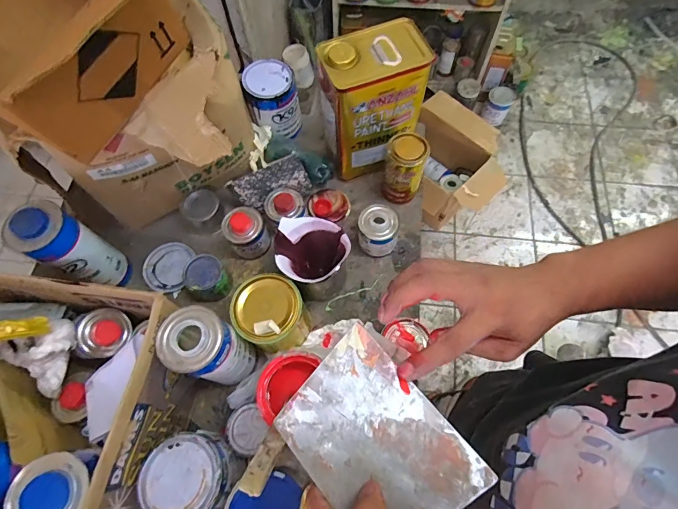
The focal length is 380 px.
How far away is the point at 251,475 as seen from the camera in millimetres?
407

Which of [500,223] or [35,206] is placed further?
[500,223]

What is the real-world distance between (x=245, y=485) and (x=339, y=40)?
2.069 ft

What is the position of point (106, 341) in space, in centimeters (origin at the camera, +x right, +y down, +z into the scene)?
(-35.1, 13.2, 58.0)

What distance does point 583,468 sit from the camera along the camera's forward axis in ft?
0.807

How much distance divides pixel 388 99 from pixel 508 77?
4.811 ft

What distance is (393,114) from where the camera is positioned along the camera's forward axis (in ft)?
2.185

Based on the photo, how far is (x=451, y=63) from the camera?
1.682 m

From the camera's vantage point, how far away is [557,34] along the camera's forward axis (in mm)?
2124

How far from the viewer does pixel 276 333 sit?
55.2cm

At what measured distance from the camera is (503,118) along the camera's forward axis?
5.928ft

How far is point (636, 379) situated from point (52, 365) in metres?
0.671

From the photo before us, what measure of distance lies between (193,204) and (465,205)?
0.926 meters

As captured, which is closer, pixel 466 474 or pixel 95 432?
pixel 466 474

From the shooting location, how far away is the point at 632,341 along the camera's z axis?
618 millimetres

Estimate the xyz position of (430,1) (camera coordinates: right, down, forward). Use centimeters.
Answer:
(33.9, -93.0, 141.6)

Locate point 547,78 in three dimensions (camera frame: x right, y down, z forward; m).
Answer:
(1.061, -0.897, 1.956)

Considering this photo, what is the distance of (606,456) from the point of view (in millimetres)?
237

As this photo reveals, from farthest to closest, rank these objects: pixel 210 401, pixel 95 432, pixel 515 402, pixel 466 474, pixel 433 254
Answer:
1. pixel 433 254
2. pixel 210 401
3. pixel 95 432
4. pixel 515 402
5. pixel 466 474

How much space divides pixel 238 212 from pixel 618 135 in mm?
1934

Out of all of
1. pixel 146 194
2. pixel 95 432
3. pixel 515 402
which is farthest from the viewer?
pixel 146 194

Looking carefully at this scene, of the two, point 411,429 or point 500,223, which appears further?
point 500,223

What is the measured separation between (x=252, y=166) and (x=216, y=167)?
0.244 ft
